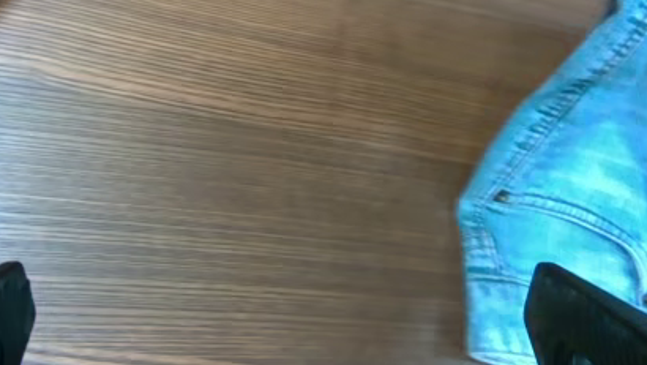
is the denim on the gripper's right side
(yes/no)
Answer:
Yes.
Work out how far the denim is from the camera's viewpoint. [mm]
Answer:
304 mm.
